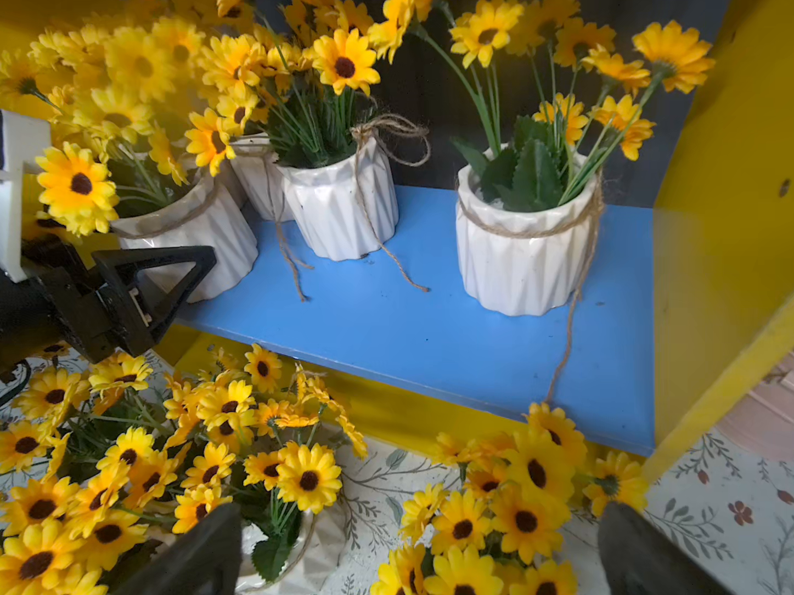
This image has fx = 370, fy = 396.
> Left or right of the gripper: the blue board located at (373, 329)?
left
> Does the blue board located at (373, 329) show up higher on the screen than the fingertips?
yes
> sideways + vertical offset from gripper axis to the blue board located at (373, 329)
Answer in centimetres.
left: 4.4 centimetres, down: 4.9 centimetres
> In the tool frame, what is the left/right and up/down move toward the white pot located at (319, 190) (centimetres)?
left: 8.6 centimetres, up: 4.2 centimetres
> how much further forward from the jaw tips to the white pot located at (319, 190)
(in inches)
approximately 9.1 inches
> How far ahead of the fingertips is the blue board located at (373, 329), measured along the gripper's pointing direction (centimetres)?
approximately 18.9 centimetres
